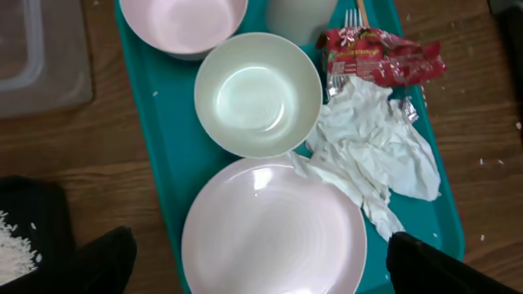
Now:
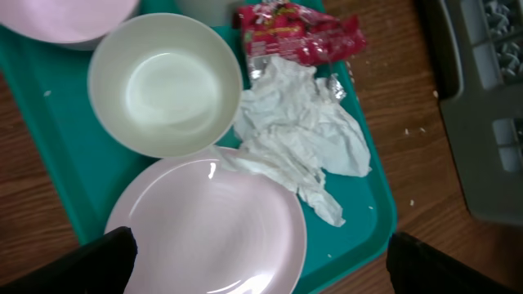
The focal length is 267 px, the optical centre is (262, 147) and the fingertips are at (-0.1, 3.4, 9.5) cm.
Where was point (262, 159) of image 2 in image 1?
[334, 170]
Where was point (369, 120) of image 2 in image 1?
[441, 145]
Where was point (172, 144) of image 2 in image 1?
[253, 146]
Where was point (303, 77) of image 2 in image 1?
[379, 97]
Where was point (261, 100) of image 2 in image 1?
[336, 115]
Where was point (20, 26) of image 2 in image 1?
[143, 35]
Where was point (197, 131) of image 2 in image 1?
[273, 137]
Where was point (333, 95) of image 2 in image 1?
[406, 116]
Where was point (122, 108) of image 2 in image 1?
[213, 110]
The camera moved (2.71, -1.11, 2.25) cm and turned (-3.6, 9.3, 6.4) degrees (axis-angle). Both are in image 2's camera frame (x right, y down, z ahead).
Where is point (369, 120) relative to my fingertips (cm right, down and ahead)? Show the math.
Same point in image 1: (441, 145)
Lens distortion: small, but the point shifts too little to triangulate reliably
Depth ≈ 31.9 cm
Right of the camera = (x - centre x) × depth / focal length = (369 - 262) × 31.9 / 267 = 12.8 cm
Down from the camera = (y - centre y) × depth / focal length = (120 - 147) × 31.9 / 267 = -3.2 cm
Offset = (right, down, depth) - fingertips = (12.8, -3.2, 31.9) - (-0.1, 3.4, 9.5) = (12.9, -6.6, 22.4) cm
Between the fingers? no
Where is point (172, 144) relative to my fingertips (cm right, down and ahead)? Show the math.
Same point in image 1: (253, 146)
Lens distortion: small
Without the rotation = (253, 146) rotated by (3.6, -9.3, -6.4) degrees = (208, 133)
Shift in x = 208 - 172 = 36 px
Pixels from centre = 208 - 262 = -54 px
Depth = (focal length × move right - pixels from centre × move ahead) / shift = (267 × 2.71 - (-54) × 2.25) / 36 = (723.57 - (-121.5)) / 36 = 845.07 / 36 = 23.5 cm
Right of the camera = (x - centre x) × depth / focal length = (172 - 262) × 23.5 / 267 = -7.9 cm
Down from the camera = (y - centre y) × depth / focal length = (144 - 147) × 23.5 / 267 = -0.3 cm
Offset = (right, down, depth) - fingertips = (-7.9, -0.3, 23.5) - (-0.1, 3.4, 9.5) = (-7.8, -3.7, 14.0) cm
Between the fingers? no
